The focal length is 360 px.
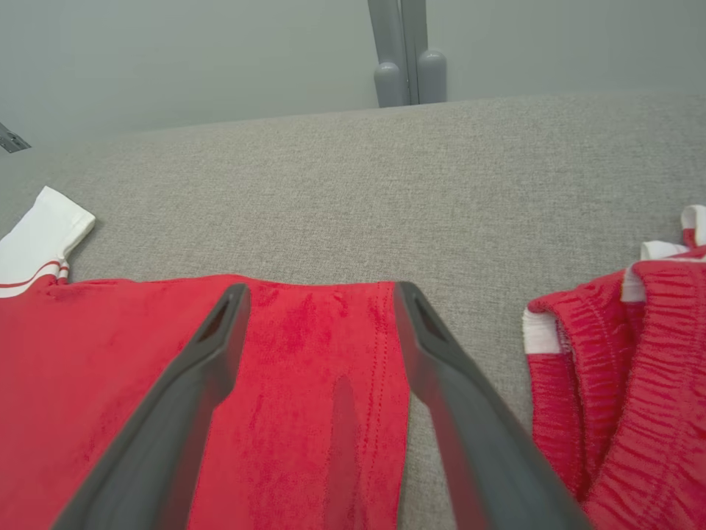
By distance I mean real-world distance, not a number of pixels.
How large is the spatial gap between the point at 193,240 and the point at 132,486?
205 millimetres

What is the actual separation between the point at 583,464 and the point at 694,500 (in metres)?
0.031

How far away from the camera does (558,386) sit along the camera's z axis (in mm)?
151

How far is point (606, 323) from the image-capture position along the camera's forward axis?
5.68 inches

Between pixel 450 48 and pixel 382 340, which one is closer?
pixel 382 340

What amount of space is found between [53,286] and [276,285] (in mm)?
171

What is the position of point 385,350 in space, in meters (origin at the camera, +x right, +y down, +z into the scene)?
(0.015, 0.039, 0.170)

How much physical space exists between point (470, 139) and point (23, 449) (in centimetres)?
31.5

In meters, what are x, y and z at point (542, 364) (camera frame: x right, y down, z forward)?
(0.076, 0.041, 0.158)

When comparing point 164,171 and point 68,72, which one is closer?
point 164,171

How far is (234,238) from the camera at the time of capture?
0.750ft

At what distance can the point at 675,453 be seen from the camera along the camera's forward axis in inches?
4.39

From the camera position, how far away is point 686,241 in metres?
0.173

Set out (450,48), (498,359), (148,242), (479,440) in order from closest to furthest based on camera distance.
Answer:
1. (479,440)
2. (498,359)
3. (148,242)
4. (450,48)

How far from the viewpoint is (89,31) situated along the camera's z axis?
1.638ft

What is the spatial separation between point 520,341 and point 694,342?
2.25 inches

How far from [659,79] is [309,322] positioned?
0.486 meters

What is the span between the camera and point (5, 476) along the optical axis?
0.161m

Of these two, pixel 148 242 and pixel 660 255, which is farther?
pixel 148 242

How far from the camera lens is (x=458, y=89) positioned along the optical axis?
1.687 feet

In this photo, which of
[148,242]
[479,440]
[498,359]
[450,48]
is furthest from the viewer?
[450,48]

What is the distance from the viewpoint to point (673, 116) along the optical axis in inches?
8.75

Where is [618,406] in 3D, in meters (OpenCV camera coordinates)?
(0.089, 0.048, 0.132)
